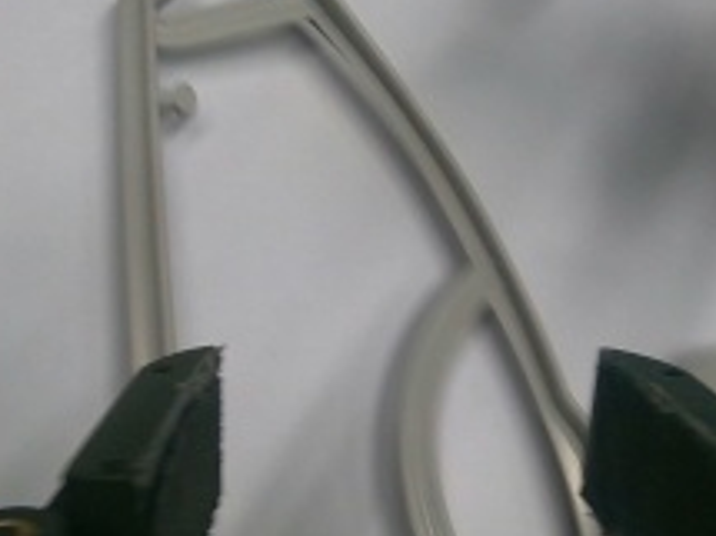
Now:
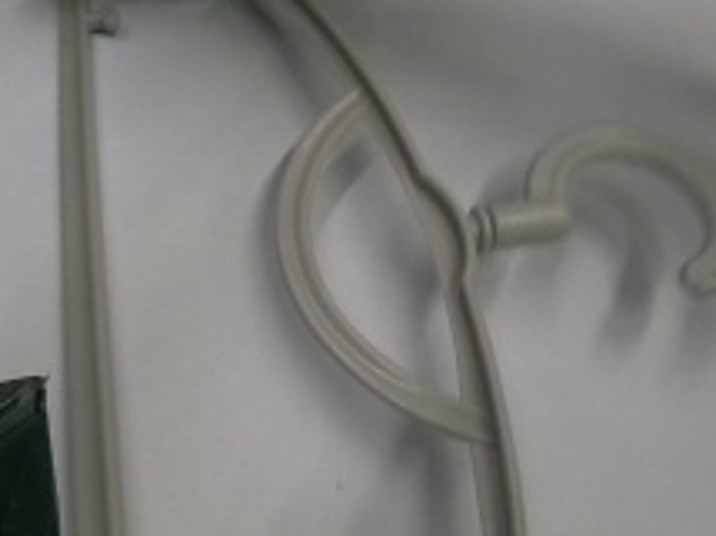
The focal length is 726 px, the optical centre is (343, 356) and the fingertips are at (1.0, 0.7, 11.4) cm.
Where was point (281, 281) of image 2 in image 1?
[401, 522]
